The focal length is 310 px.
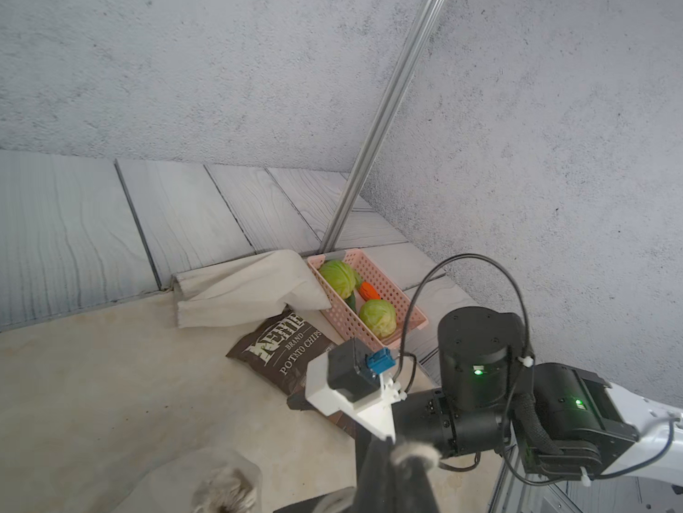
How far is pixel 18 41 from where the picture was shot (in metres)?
0.378

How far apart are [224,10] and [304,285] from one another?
17.50 inches

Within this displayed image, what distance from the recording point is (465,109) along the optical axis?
68.9 centimetres

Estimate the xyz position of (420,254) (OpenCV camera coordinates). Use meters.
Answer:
(0.215, -0.001, 0.806)

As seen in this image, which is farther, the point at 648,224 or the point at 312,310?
the point at 312,310

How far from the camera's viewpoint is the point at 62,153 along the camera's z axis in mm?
452

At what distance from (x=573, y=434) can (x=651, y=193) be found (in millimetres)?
533

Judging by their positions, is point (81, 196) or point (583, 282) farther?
point (583, 282)

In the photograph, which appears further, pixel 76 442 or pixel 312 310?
pixel 312 310

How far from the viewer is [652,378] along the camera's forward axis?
0.512 metres

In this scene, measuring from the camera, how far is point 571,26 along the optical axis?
21.31 inches

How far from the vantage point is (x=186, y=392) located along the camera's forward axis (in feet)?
1.661

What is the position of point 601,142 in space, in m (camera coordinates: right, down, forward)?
(0.489, -0.202, 0.530)

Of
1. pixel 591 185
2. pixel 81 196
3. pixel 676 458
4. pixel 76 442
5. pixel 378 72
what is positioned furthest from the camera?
pixel 378 72

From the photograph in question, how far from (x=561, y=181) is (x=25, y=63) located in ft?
2.638

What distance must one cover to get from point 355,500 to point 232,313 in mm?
578

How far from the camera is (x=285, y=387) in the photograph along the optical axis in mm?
551

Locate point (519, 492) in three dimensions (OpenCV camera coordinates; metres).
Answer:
(0.358, 0.448, 0.558)

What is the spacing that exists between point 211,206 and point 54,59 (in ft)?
0.865

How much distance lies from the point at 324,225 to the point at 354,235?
8.8 cm

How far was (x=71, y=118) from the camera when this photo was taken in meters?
0.439

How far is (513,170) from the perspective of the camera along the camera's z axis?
2.095 feet

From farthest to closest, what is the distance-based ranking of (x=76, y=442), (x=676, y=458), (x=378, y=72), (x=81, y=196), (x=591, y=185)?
(x=378, y=72) → (x=591, y=185) → (x=81, y=196) → (x=76, y=442) → (x=676, y=458)
